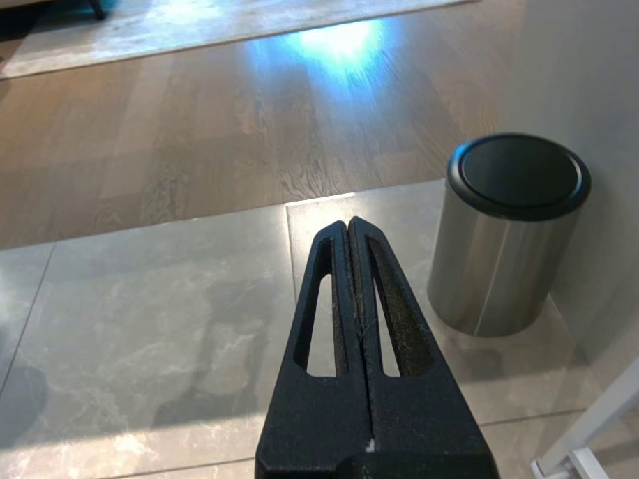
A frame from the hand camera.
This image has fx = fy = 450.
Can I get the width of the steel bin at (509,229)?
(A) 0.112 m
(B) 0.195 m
B
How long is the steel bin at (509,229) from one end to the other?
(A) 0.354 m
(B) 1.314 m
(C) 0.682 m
A
